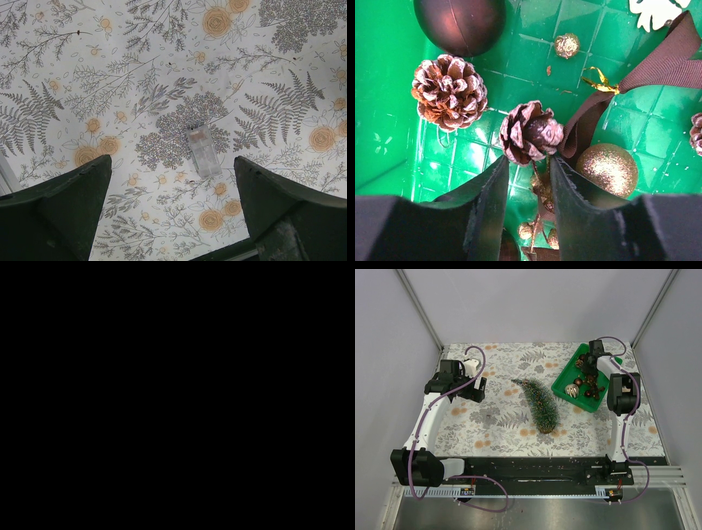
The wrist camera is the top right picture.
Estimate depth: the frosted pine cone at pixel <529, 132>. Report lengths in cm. 12.5
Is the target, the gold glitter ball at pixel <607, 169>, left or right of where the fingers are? right
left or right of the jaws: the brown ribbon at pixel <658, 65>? right
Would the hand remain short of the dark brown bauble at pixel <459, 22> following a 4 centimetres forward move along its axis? no
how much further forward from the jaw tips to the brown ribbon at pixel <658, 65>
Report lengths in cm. 2.4
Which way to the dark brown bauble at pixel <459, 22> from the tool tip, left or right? left
